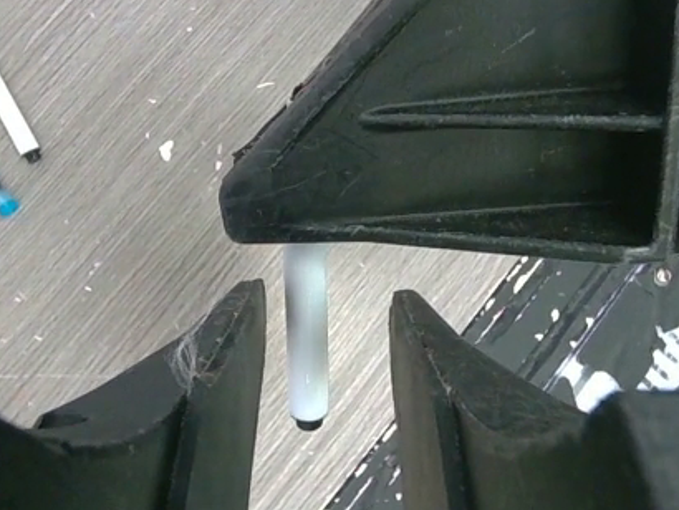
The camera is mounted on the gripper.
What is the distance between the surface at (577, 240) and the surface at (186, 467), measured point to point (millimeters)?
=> I get 73 mm.
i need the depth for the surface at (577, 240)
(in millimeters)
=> About 111 mm.
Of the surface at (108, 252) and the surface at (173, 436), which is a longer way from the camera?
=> It would be the surface at (108, 252).
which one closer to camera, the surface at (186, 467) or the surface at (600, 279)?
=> The surface at (186, 467), it seems.
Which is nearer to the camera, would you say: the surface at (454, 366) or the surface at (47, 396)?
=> The surface at (454, 366) is closer to the camera.
